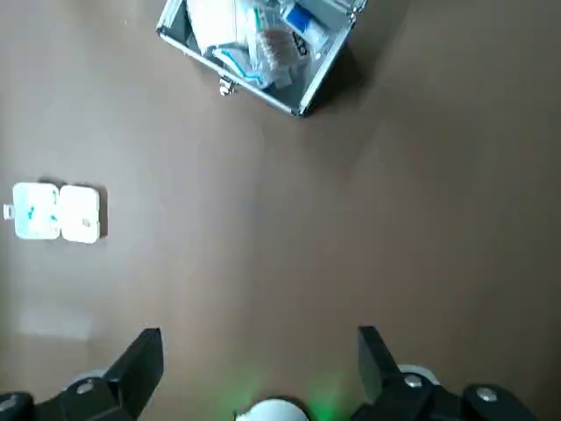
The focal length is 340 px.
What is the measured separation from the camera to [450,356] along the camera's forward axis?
2.275 ft

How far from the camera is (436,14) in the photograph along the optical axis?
563 millimetres

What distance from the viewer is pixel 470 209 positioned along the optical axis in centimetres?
62.7

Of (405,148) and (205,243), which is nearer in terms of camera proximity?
(405,148)

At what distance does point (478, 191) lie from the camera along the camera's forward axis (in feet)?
2.032

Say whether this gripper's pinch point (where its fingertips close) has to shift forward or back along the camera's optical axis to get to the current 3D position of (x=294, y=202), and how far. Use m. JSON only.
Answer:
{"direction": "forward", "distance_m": 0.494}

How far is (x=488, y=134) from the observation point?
597 mm

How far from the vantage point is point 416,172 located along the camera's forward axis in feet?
2.036

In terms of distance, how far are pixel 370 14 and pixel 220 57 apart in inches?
10.55

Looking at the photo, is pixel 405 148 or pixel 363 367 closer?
pixel 363 367

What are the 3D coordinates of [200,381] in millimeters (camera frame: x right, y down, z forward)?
(-181, 377, 752)

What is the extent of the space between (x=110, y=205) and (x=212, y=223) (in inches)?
8.34

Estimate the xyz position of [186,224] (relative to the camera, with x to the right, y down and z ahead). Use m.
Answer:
(-0.190, 0.024, 0.675)

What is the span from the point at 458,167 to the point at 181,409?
78.1cm

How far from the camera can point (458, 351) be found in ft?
2.263

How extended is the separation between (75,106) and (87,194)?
168 mm

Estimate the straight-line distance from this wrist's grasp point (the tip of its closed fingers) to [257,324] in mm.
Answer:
585

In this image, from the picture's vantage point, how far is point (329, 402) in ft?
2.423

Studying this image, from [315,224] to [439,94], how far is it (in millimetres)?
320

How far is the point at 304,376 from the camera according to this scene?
28.72 inches

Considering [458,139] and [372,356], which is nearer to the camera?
[372,356]

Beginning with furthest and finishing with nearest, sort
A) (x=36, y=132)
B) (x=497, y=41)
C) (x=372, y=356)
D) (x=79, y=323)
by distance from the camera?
(x=79, y=323)
(x=36, y=132)
(x=497, y=41)
(x=372, y=356)

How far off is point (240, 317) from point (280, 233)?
20.1 centimetres

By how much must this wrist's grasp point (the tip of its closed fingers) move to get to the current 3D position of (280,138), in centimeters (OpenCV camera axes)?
(0.6, -19.1, 47.0)

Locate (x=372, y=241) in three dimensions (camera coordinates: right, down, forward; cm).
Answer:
(17.6, 5.7, 65.5)

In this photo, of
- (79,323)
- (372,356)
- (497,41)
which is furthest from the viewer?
(79,323)

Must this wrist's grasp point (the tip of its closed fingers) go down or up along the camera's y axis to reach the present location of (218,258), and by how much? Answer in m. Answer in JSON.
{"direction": "down", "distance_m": 0.039}
